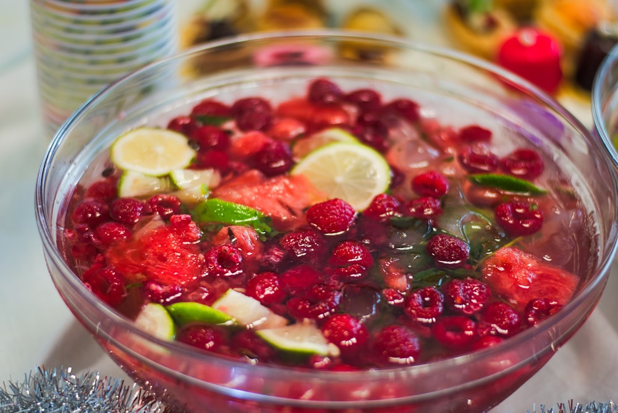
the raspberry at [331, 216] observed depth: 47.6cm.
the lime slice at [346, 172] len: 4.3cm.
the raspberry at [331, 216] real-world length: 2.2cm.
